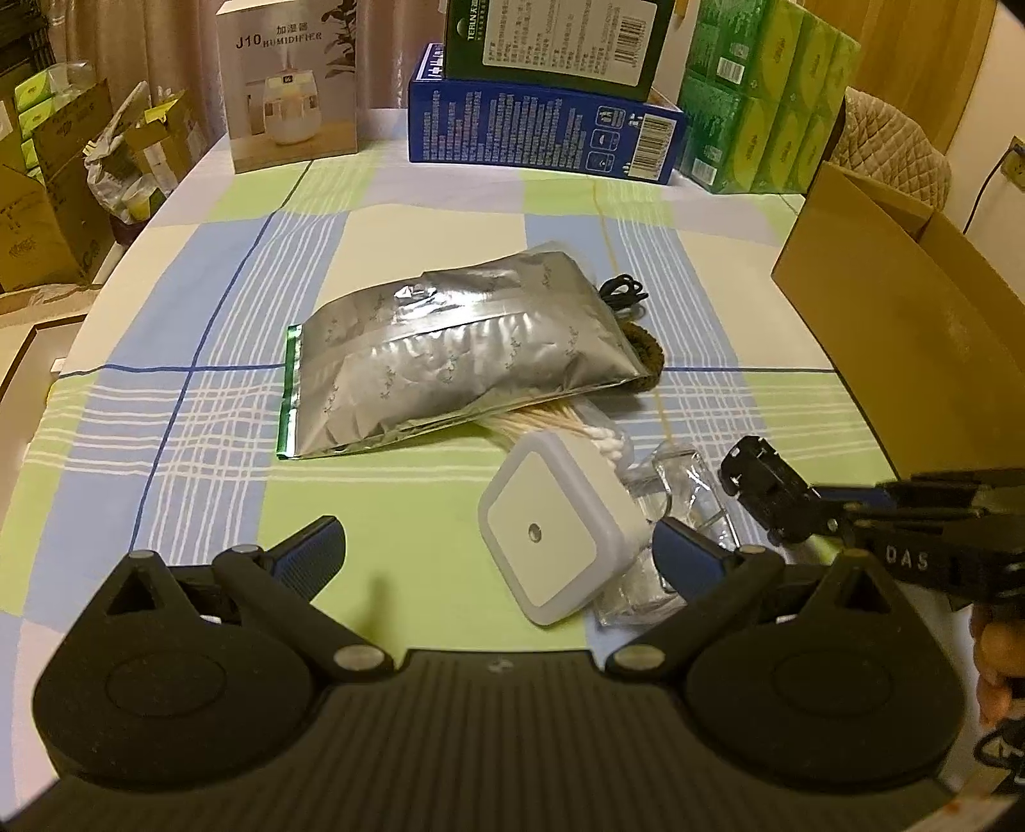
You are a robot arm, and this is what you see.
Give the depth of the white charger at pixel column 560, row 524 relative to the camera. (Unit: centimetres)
About 17.6 cm.
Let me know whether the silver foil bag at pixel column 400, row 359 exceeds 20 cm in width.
No
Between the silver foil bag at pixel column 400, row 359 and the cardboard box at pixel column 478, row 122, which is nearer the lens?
Should be the silver foil bag.
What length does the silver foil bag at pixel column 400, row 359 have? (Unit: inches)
My estimate is 7.1 in.
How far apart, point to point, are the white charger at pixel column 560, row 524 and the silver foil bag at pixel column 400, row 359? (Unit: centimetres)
~11.0 cm
